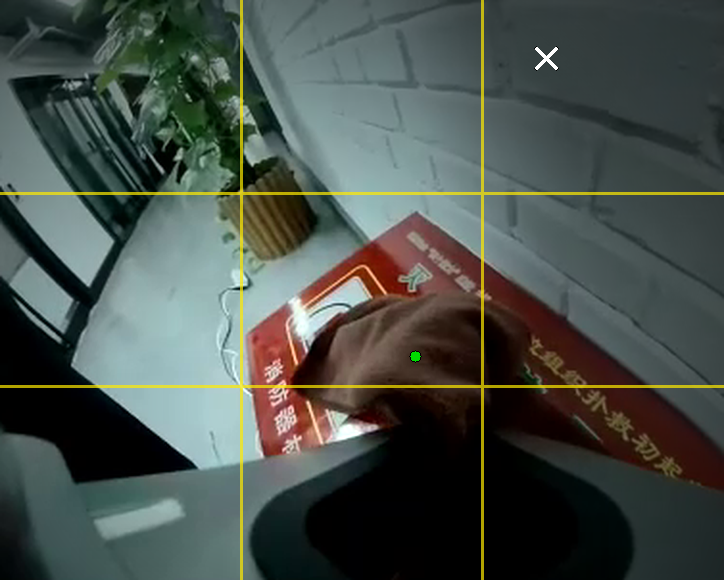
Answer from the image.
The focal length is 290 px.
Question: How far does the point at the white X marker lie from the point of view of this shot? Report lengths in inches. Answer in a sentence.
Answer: The distance between the camera and the point at the white X marker comes out to 3in.

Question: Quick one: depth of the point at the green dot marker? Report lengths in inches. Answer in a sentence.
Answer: The image puts the point at the green dot marker at a depth of 3in.

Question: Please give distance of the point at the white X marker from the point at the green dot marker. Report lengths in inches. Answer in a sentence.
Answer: Measured point to point, the point at the white X marker and the point at the green dot marker are 5in apart.

